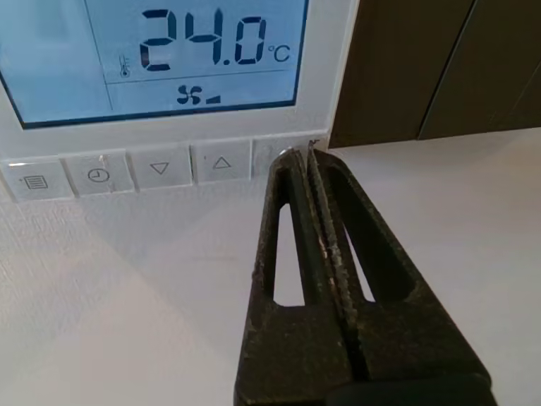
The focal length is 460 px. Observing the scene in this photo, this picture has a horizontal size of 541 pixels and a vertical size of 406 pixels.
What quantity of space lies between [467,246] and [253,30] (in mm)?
159

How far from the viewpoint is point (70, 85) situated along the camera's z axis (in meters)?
0.088

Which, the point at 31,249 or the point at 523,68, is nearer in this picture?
the point at 523,68

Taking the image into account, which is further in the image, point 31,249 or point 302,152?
point 31,249

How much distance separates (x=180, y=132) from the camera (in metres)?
0.104

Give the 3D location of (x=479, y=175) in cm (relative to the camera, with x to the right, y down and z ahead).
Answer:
(7.7, -1.0, 17.1)

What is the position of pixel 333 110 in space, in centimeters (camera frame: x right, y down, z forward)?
(1.5, -2.2, 10.9)

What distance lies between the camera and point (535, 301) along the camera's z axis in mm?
266

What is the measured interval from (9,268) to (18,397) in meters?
0.116

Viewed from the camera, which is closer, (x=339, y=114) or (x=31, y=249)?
(x=339, y=114)

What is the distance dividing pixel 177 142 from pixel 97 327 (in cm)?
12.9

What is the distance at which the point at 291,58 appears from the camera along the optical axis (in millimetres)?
94

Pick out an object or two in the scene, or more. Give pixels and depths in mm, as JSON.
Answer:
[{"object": "dark brown panel", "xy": [436, 28], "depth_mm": 102}, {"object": "up-arrow button", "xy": [221, 162], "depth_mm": 114}]

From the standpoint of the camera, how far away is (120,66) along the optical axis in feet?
0.287

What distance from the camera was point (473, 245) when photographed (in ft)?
0.677

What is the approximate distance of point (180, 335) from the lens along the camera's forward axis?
217mm

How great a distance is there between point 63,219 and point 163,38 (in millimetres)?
85

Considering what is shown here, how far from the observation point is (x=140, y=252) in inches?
6.51
